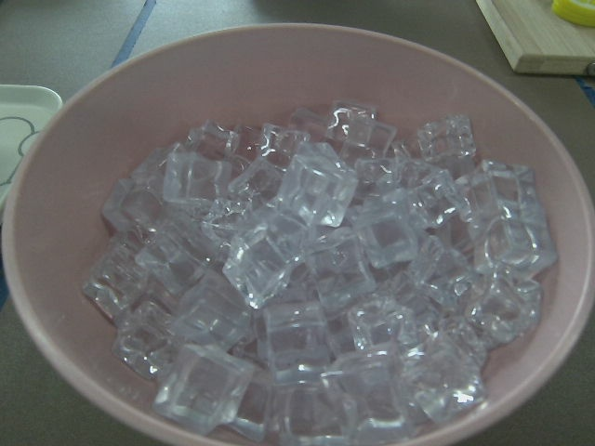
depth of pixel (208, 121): 22 centimetres
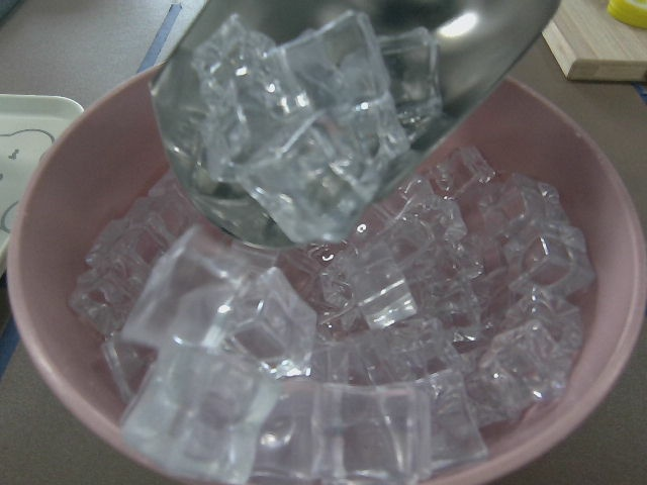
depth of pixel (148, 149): 21 centimetres
